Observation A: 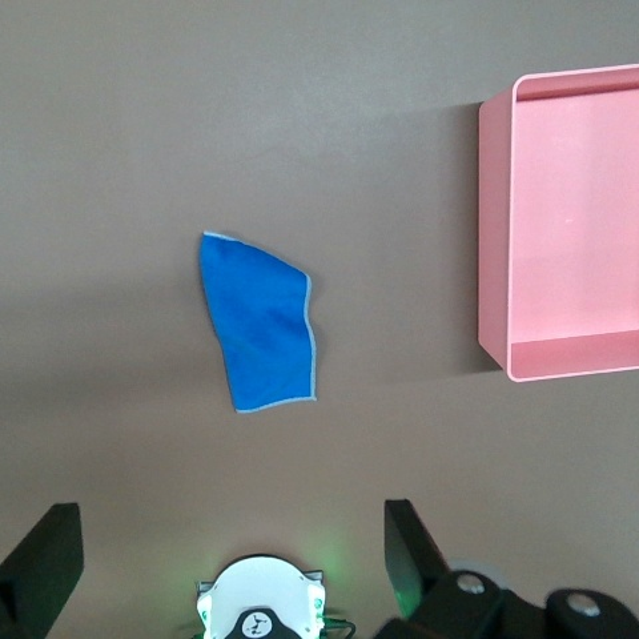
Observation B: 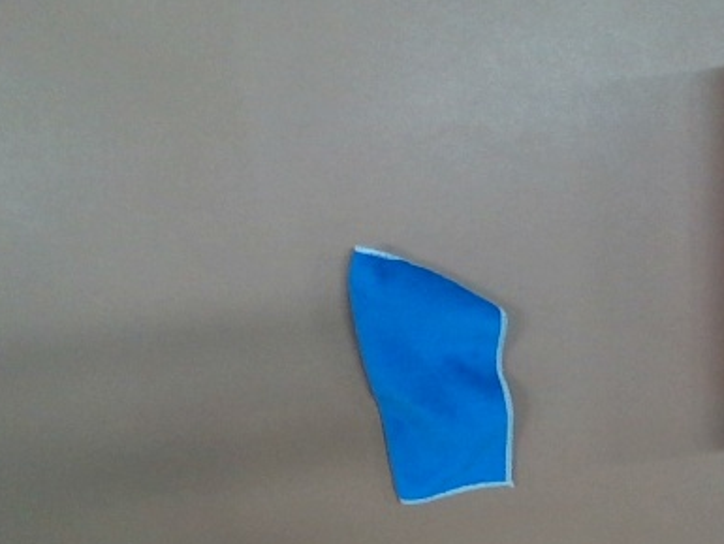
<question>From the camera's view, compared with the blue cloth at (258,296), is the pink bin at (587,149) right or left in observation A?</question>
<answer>right</answer>
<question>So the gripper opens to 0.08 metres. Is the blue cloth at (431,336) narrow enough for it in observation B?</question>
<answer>no</answer>
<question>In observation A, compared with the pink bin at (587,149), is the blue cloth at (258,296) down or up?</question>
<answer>down</answer>
